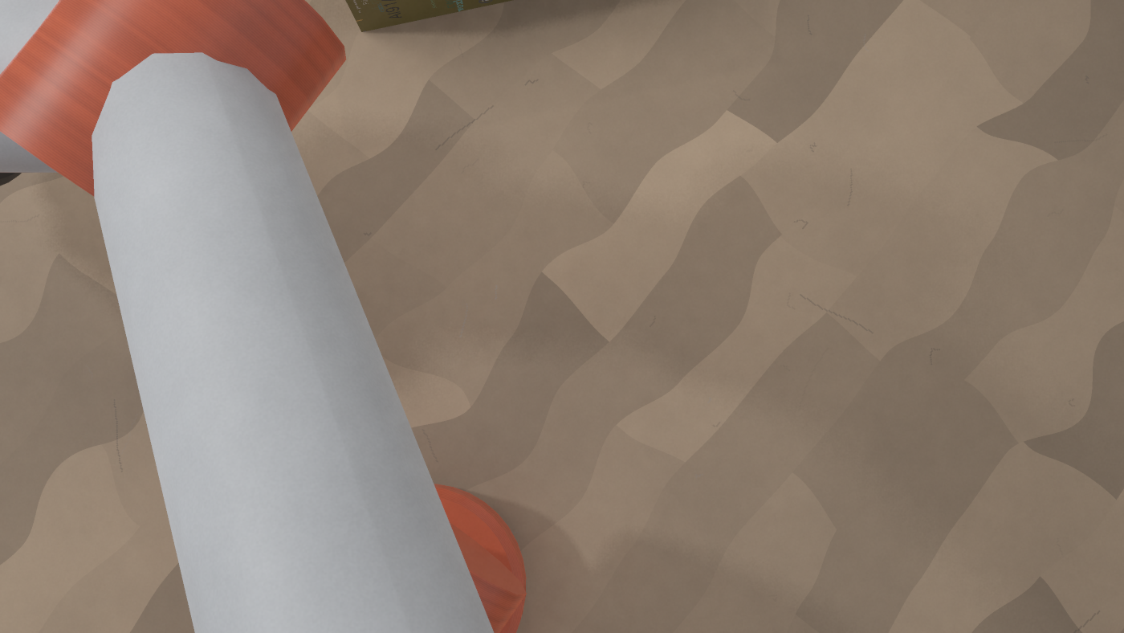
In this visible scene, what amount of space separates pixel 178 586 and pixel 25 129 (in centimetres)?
28.7

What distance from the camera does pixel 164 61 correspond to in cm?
26.8

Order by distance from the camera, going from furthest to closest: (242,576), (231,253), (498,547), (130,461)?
(130,461)
(498,547)
(231,253)
(242,576)

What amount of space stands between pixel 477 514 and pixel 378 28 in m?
0.260

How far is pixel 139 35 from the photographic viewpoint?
268mm

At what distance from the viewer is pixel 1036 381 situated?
1.609 feet

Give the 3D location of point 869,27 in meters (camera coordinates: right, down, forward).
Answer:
(0.162, -0.153, 0.516)

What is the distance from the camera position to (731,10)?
0.518 m

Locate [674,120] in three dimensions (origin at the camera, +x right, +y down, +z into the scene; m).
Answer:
(0.059, -0.102, 0.510)

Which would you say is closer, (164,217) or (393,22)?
(164,217)

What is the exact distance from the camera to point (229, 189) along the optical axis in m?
0.242

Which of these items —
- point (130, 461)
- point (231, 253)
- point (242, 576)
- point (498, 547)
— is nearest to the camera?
point (242, 576)

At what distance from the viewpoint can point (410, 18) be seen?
1.684 ft

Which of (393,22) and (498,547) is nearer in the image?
(498,547)

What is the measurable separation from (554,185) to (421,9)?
0.115 meters

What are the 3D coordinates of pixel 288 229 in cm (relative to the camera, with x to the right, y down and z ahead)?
(-6.8, -2.2, 24.2)

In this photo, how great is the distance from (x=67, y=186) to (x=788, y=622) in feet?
1.408

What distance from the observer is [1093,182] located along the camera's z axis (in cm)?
50.4

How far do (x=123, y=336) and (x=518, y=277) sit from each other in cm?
20.4

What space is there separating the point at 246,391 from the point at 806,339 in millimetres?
344

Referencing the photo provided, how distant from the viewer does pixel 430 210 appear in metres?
0.505

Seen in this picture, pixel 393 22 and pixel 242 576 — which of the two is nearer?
pixel 242 576

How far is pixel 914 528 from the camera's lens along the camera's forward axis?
0.481 m
